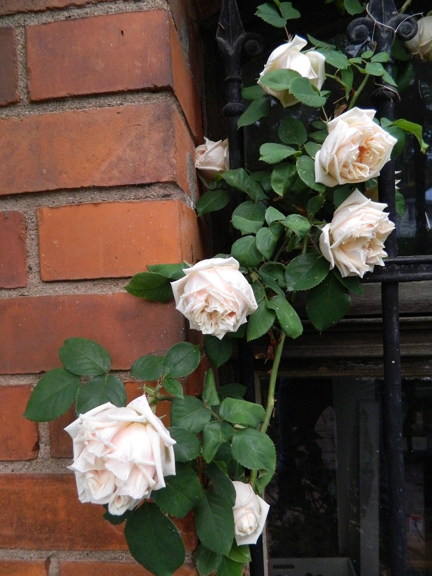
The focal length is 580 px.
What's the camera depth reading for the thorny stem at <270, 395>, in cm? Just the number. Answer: 48.8
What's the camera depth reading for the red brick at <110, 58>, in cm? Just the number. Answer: 43.0
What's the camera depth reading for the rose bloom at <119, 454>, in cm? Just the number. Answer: 35.3
